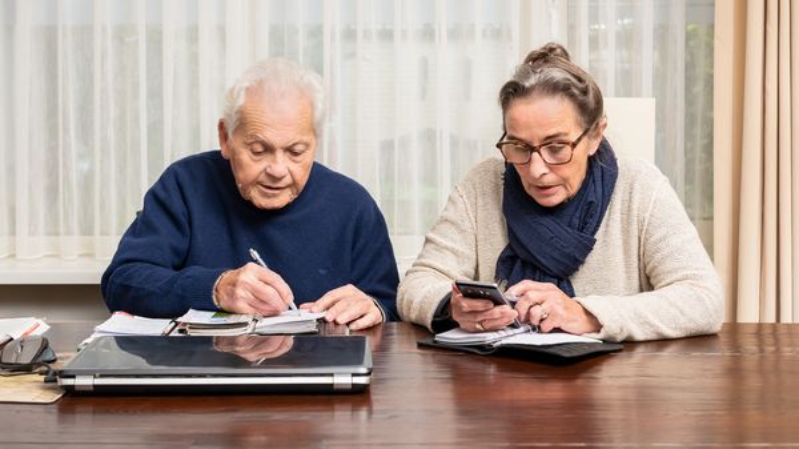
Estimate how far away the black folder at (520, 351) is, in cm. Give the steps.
Endpoints: (417, 346), (621, 350)
True size ≈ 32.4 cm
Size in the image = √((621 - 417)² + (350 - 346)²) = 204 px
Focal length ≈ 1020 px
Depth = focal length · true size / size in the image = 1020 · 32.4 / 204 = 162.0 cm
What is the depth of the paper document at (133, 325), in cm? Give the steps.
Endpoints: (101, 323), (172, 325)
True size ≈ 12.5 cm
Size in the image = √((172 - 101)² + (325 - 323)²) = 71 px
Depth = focal length · true size / size in the image = 1020 · 12.5 / 71 = 179.6 cm
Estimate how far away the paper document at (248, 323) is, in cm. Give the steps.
Endpoints: (176, 323), (319, 323)
True size ≈ 25.2 cm
Size in the image = 319 - 176 = 143 px
Depth = focal length · true size / size in the image = 1020 · 25.2 / 143 = 179.7 cm
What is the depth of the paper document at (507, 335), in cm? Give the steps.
Endpoints: (434, 338), (590, 335)
True size ≈ 26.3 cm
Size in the image = √((590 - 434)² + (338 - 335)²) = 156 px
Depth = focal length · true size / size in the image = 1020 · 26.3 / 156 = 172.0 cm
